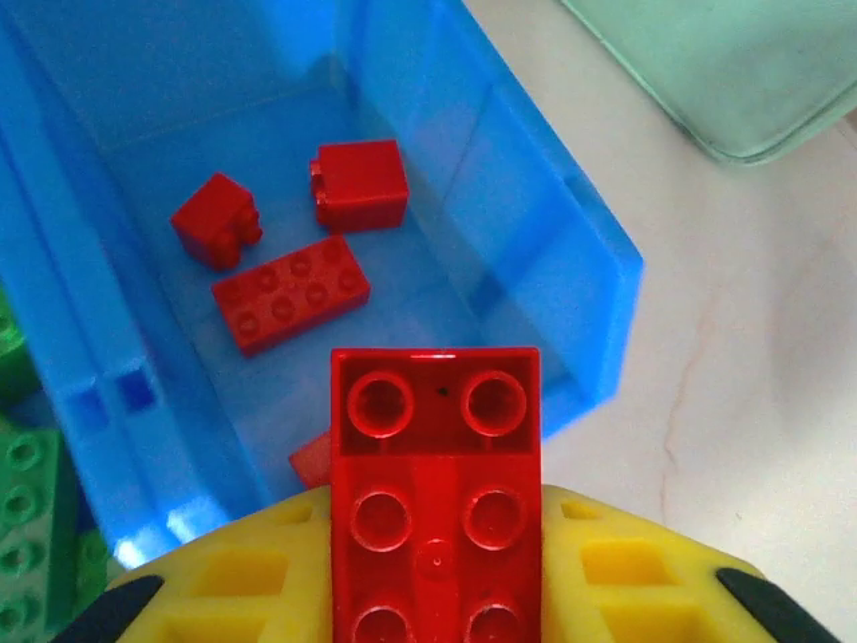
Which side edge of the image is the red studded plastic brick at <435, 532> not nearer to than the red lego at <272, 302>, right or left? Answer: left
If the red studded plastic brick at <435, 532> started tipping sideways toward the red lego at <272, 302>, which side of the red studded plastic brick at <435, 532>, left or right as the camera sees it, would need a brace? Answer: left
